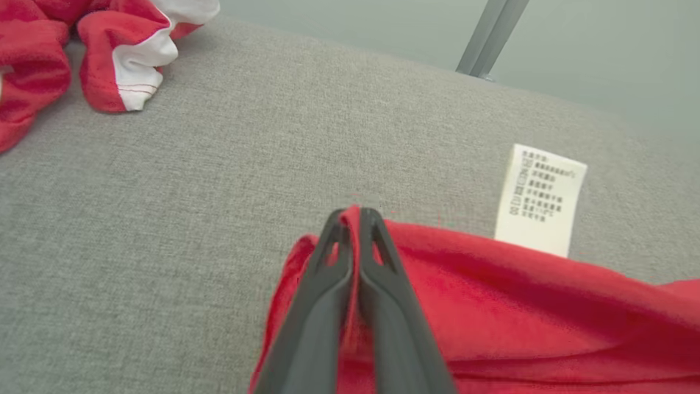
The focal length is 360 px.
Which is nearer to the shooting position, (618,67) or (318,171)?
(318,171)

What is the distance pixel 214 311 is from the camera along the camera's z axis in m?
0.137

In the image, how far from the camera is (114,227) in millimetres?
147

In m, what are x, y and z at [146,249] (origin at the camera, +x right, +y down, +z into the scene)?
(-0.083, 0.021, 0.145)

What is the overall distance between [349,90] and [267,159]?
104 millimetres

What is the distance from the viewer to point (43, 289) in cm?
12.5

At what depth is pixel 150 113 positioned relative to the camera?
19.6 centimetres

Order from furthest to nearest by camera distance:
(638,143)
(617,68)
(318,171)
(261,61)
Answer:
1. (617,68)
2. (638,143)
3. (261,61)
4. (318,171)

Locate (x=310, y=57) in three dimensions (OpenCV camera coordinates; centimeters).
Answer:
(-3.2, -11.4, 29.6)

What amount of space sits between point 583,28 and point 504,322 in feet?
2.208

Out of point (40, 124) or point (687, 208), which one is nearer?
point (40, 124)

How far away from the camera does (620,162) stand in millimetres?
297

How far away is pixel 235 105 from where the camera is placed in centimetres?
22.2

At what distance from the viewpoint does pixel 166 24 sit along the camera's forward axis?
0.198 metres

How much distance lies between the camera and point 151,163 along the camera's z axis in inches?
6.83

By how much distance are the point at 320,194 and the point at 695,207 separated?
0.985 ft

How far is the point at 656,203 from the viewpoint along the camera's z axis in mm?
267

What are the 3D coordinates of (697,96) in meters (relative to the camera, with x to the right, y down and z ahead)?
(0.702, -0.203, 0.712)

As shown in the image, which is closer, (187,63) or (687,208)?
(187,63)

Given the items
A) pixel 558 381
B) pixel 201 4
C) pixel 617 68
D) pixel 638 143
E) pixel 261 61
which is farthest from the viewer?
pixel 617 68

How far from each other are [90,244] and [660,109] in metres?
0.965

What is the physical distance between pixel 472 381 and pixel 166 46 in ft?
0.749

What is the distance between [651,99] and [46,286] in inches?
37.39
